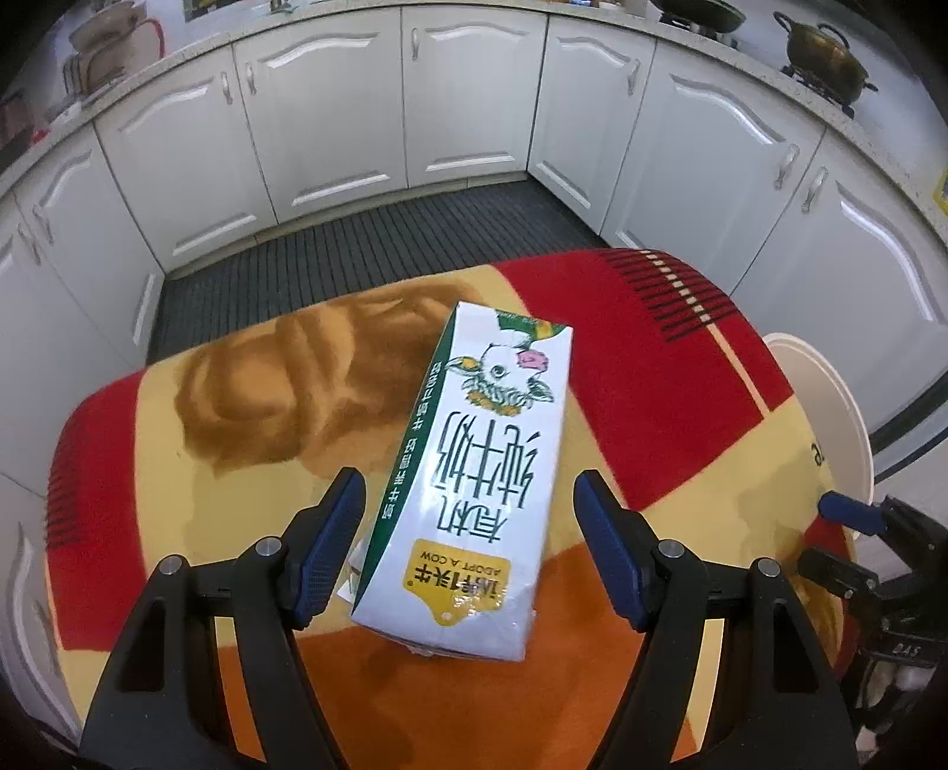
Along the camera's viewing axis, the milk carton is 0.089 meters out.
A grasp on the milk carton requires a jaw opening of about 0.045 meters.
